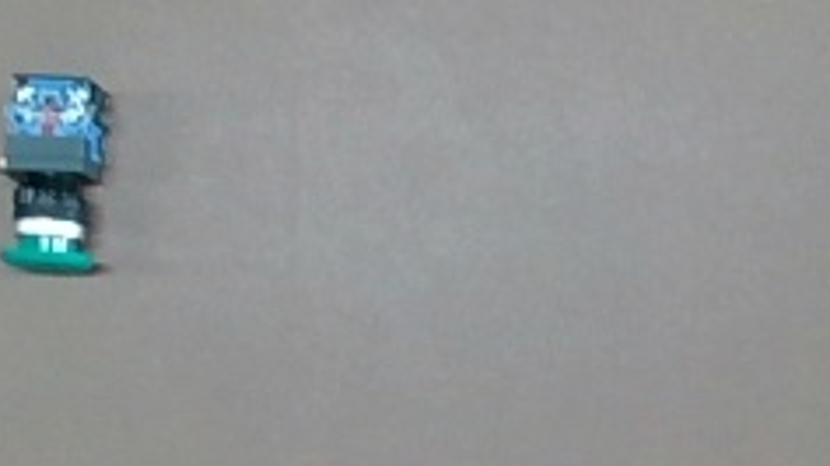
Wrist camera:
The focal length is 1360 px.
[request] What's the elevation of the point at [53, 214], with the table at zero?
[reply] About 28 mm.
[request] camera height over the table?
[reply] About 583 mm.
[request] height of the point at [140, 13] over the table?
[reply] About 0 mm.
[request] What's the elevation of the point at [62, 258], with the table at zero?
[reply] About 27 mm.
